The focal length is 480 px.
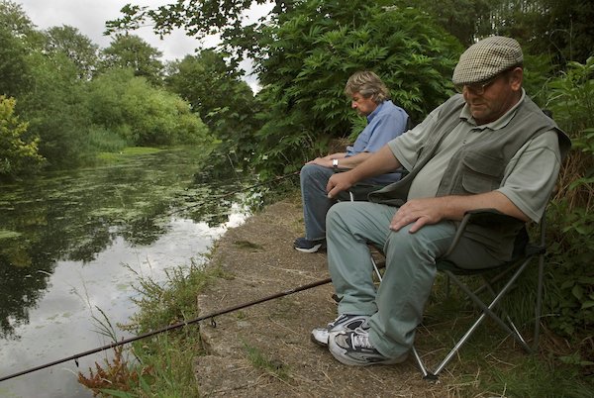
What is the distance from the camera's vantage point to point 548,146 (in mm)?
1695

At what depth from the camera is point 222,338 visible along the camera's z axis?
231 centimetres

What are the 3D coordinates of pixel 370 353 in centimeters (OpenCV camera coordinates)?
(29, 61, 189)

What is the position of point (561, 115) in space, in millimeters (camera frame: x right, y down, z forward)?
(1268, -401, 2293)

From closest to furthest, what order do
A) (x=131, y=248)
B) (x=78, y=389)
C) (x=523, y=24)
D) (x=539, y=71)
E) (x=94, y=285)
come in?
(x=78, y=389)
(x=539, y=71)
(x=94, y=285)
(x=131, y=248)
(x=523, y=24)

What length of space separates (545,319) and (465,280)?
1.47ft

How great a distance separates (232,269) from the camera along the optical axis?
11.0 feet

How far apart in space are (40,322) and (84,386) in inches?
51.3

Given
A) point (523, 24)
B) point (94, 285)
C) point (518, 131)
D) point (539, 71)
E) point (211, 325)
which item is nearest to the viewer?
point (518, 131)

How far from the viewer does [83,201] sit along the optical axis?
8688mm

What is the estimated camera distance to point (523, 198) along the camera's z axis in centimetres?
165

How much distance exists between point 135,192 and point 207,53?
3252 millimetres

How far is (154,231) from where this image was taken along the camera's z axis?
6.27m

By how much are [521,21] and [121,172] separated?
10296mm

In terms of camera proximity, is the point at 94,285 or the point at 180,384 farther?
the point at 94,285

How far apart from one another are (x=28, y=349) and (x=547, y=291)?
335 cm

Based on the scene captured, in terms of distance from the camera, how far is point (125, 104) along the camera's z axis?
2869 centimetres

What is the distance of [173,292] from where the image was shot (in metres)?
3.31

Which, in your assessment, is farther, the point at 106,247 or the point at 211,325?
the point at 106,247

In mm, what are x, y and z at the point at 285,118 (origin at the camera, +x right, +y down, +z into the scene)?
(-131, -928, 5508)

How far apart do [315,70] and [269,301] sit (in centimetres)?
292

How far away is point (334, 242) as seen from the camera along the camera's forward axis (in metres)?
2.05

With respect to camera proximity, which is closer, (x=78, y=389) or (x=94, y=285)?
(x=78, y=389)
